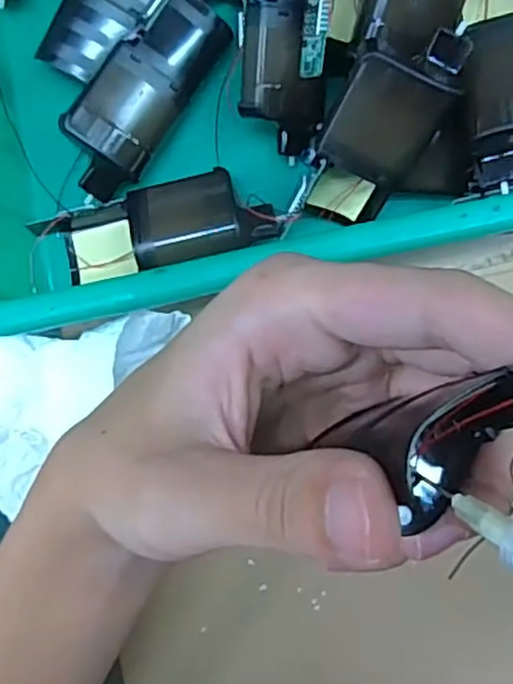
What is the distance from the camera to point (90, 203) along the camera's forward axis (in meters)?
0.286

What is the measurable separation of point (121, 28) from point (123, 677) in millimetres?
262

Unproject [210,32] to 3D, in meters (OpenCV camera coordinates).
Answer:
(-0.019, -0.127, 0.279)

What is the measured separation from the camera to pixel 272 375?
172 millimetres

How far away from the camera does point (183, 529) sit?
0.150m

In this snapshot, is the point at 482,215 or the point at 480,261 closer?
the point at 482,215

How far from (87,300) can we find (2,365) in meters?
0.066

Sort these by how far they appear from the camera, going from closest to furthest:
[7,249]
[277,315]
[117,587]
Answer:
[277,315], [117,587], [7,249]

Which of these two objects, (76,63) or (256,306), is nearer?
(256,306)

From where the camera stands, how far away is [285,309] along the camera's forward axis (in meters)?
0.159

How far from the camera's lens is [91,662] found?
0.233m

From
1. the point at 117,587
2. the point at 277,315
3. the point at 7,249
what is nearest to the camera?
the point at 277,315

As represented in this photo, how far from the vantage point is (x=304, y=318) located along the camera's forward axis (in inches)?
6.19

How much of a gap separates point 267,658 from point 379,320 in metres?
0.187

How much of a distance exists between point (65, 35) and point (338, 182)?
127 mm

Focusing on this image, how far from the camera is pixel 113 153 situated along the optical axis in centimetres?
27.3

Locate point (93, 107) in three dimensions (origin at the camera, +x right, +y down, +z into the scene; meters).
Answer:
(-0.064, -0.092, 0.269)

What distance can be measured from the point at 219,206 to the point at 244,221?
0.039ft

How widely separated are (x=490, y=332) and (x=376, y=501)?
0.128 feet

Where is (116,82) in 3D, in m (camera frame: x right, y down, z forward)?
(-0.055, -0.102, 0.271)

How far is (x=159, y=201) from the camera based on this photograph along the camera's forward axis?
281 mm

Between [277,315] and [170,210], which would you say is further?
[170,210]

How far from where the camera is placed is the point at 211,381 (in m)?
0.167
